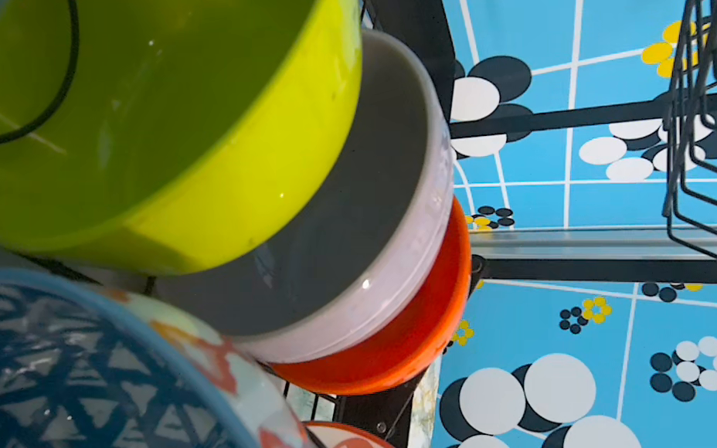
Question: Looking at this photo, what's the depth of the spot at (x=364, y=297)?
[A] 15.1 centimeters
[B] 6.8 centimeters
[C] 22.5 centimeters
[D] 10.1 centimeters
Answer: A

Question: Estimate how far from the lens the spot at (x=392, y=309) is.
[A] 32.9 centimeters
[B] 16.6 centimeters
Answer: B

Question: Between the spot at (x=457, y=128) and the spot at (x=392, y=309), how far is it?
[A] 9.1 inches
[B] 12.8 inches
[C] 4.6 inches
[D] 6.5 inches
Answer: A

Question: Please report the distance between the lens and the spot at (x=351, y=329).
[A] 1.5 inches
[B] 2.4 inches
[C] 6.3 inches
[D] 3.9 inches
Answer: C

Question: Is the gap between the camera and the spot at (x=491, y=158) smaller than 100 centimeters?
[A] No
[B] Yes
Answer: B

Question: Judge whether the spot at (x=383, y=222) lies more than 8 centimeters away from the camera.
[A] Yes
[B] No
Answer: A

